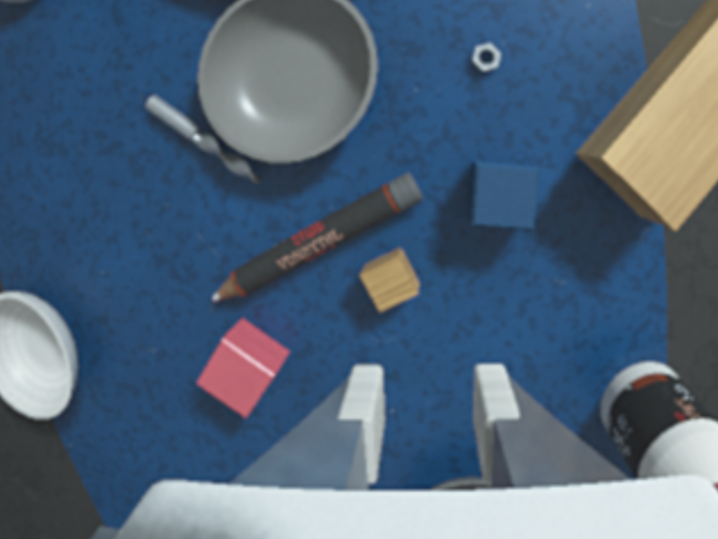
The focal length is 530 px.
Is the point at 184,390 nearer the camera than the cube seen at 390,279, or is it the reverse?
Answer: the cube seen at 390,279
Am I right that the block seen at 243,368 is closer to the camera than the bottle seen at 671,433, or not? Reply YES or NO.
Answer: NO
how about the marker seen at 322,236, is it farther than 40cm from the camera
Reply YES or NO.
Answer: NO
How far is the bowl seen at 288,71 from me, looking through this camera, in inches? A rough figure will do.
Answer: 11in
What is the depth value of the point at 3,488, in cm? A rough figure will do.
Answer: 39cm
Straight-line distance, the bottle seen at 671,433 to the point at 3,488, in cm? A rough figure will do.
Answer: 53cm
